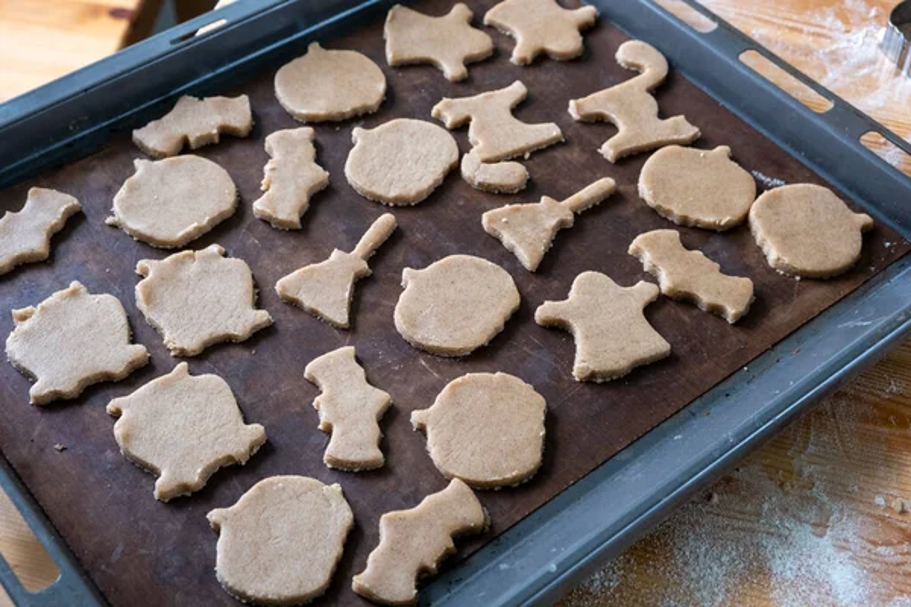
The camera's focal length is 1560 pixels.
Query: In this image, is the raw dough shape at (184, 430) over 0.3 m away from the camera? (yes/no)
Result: Yes.
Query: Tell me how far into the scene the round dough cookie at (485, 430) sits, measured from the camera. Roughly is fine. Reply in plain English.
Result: 0.69 m or so.
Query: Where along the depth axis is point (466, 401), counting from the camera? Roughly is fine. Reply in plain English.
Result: It's roughly 0.70 m from the lens.
